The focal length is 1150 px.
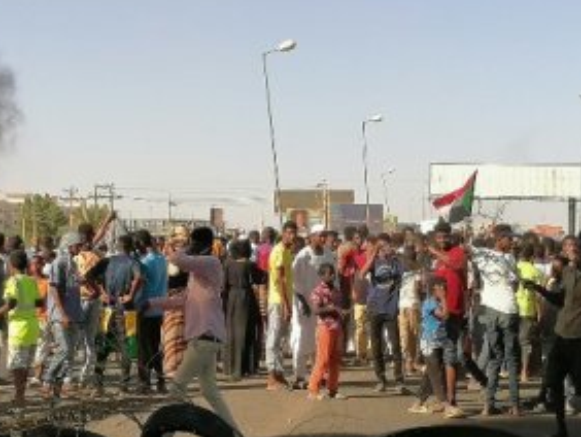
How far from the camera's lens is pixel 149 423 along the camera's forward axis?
7.58m

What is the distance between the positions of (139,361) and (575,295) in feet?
17.5

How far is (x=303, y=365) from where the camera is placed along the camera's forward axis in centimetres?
1400

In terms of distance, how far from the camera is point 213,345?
9103 mm

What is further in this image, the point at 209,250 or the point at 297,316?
the point at 297,316

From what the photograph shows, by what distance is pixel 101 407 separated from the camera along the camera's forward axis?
798cm

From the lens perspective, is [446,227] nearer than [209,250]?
No

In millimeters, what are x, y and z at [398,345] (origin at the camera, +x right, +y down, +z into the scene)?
(1256, 1468, 13280)

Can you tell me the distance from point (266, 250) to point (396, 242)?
2.32 metres

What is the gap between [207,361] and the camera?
9.09 m

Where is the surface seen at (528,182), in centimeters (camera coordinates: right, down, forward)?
(1438, -217, 6888)

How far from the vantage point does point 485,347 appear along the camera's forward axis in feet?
37.6

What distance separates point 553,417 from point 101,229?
601cm

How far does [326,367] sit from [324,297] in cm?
81

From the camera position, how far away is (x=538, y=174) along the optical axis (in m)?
69.2

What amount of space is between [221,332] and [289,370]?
637 cm

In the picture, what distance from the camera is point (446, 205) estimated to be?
22.3 meters

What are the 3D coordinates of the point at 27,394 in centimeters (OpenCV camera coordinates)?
(-283, 191, 1266)

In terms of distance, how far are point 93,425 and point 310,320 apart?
4151 mm

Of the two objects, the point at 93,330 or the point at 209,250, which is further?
the point at 93,330

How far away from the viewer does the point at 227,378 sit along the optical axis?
1455cm
